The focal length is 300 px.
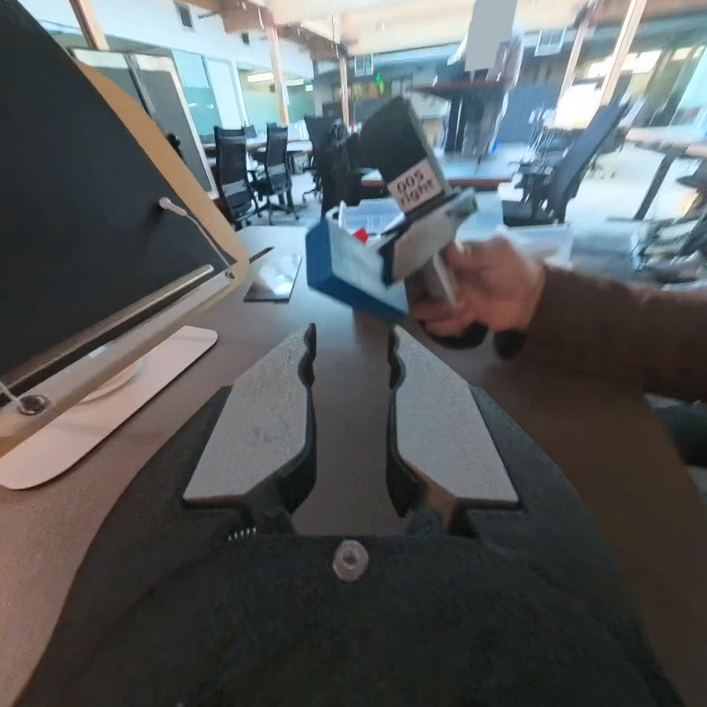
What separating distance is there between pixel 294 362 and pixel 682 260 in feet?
9.703

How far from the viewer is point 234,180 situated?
8.450 feet

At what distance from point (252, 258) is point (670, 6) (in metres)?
7.520

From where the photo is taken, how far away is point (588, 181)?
15.241ft

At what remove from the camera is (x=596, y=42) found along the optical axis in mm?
4614

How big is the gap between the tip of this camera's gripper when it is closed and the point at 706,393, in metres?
0.328

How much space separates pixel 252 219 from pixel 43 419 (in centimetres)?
442.0

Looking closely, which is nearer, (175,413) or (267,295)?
(175,413)

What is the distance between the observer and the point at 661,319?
0.250 m

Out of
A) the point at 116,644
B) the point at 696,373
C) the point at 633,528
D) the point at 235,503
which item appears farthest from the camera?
the point at 696,373

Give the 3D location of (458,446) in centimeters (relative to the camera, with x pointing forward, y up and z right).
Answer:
(7.5, -2.3, 2.7)

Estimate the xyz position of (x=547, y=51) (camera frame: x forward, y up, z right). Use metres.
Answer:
(4.857, 4.941, 3.168)

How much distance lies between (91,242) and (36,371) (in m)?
0.111

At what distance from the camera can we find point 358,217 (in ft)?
1.736

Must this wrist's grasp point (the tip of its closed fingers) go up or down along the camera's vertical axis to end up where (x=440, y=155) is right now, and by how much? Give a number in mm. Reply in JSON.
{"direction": "up", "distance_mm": 1499}

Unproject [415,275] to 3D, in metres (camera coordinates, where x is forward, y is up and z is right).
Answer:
(0.235, 0.062, 0.049)

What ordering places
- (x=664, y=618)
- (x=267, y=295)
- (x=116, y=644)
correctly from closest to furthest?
(x=116, y=644)
(x=664, y=618)
(x=267, y=295)

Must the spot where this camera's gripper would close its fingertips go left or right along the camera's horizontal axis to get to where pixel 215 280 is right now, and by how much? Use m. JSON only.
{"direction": "left", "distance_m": 0.138}

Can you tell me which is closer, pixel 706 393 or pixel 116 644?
pixel 116 644

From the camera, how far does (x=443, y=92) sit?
2196mm

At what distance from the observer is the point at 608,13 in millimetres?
4435

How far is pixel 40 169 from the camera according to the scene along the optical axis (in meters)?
0.221

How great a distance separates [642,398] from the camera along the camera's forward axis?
0.874ft

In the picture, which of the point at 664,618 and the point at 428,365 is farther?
the point at 664,618

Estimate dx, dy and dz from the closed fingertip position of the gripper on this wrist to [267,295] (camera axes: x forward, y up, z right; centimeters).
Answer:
(32.4, 7.9, -13.8)

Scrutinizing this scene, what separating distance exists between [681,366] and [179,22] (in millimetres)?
7886

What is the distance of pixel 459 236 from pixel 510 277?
31.4 centimetres
